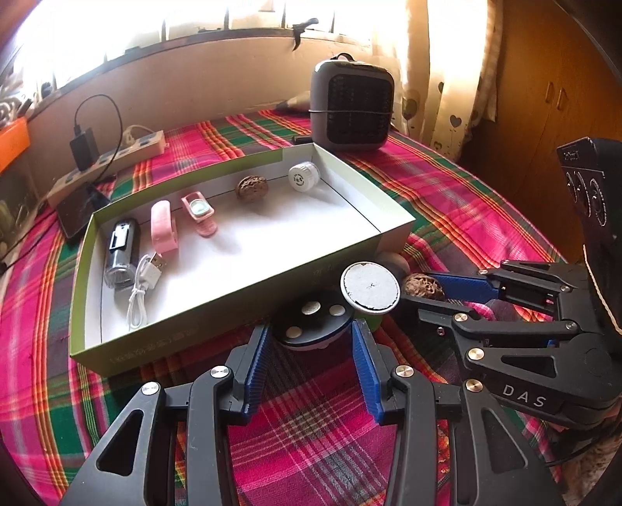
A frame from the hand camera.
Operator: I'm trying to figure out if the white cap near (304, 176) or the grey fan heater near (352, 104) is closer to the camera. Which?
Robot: The white cap.
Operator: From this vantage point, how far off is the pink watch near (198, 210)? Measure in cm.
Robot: I'd estimate 17 cm.
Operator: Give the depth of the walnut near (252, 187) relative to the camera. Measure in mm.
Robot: Maybe 195 mm.
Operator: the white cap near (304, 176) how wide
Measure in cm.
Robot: I'd put it at 3 cm.
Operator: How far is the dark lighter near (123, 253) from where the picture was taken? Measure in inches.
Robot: Around 5 in.
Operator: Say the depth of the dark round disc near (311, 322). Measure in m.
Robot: I'd estimate 0.12 m.
